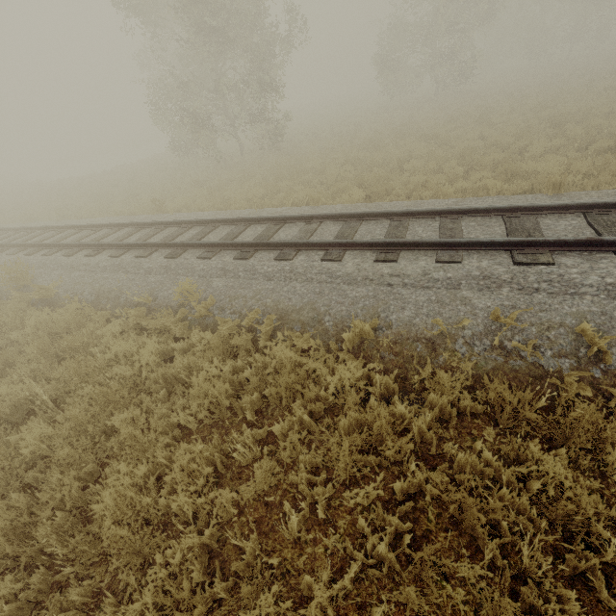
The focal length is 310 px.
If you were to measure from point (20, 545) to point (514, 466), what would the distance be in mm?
5172

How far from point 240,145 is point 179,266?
16.7 meters

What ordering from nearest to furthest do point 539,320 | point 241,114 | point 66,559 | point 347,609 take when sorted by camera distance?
point 347,609 → point 66,559 → point 539,320 → point 241,114

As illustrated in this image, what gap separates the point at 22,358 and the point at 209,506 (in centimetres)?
551

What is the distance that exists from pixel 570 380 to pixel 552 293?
152 cm

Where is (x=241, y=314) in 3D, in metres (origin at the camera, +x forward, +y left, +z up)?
(5.73, 1.24, -0.12)

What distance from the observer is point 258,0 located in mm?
15672

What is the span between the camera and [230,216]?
10.4 meters

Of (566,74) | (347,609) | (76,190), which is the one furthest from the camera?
(566,74)

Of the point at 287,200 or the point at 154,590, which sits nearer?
the point at 154,590

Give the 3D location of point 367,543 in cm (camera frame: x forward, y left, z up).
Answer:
(284, -55, -217)

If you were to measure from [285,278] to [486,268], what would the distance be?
11.8ft

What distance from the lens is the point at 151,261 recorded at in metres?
7.97

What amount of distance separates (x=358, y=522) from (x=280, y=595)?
0.93 meters

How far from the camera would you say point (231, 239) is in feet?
26.4

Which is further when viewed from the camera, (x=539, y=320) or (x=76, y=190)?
(x=76, y=190)

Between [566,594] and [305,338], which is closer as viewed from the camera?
[566,594]

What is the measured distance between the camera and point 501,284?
479 centimetres

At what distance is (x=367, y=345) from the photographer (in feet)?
15.4

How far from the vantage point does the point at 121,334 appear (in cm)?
663

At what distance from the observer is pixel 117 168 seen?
1064 inches

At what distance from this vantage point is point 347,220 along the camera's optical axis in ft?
24.9
